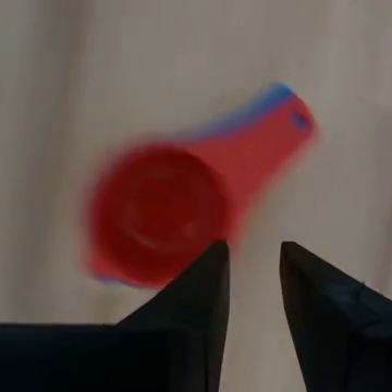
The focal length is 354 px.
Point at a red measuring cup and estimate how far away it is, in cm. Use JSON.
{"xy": [155, 212], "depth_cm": 23.6}
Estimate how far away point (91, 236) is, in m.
0.230
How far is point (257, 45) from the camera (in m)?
0.234
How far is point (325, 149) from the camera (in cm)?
25.5
